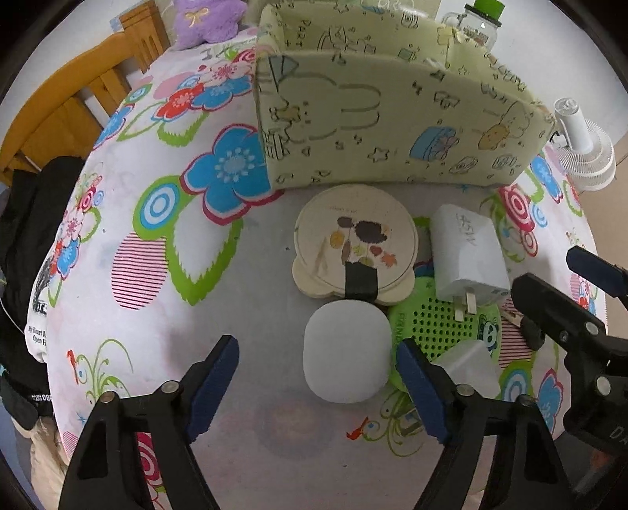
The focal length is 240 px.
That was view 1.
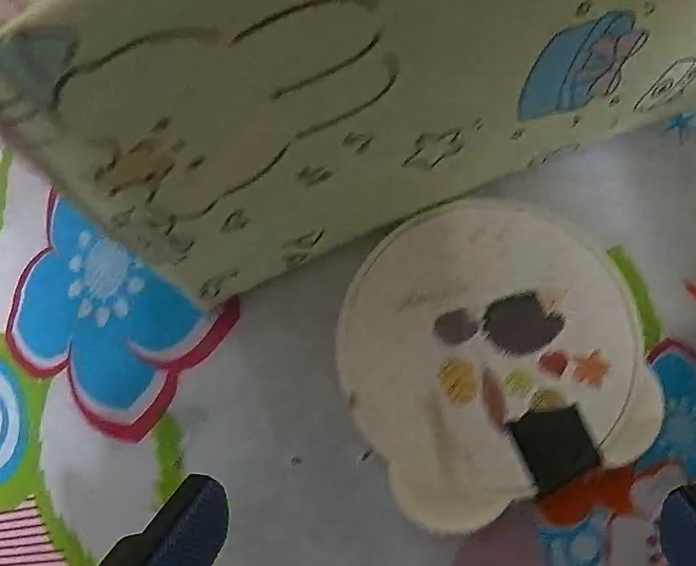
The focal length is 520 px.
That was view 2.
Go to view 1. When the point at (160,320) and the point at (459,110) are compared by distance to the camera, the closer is the point at (459,110).
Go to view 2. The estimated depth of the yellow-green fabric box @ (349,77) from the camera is 3 in.
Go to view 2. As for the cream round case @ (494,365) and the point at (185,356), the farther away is the point at (185,356).
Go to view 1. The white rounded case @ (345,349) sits 4 in from the camera.
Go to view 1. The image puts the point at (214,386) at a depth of 3 in.
